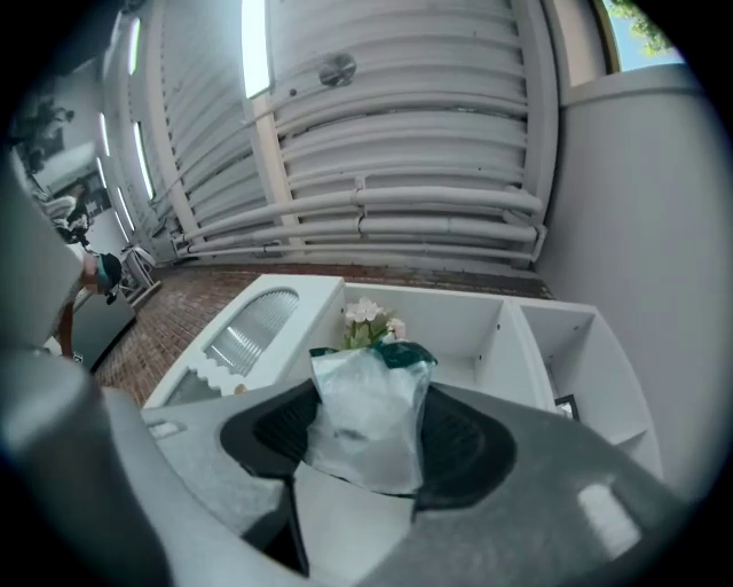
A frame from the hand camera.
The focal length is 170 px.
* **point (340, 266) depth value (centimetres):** 126.5
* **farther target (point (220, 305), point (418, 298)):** point (220, 305)
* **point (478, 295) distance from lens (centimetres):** 37.5
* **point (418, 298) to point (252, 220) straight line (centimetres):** 145.0
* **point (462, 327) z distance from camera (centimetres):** 42.6
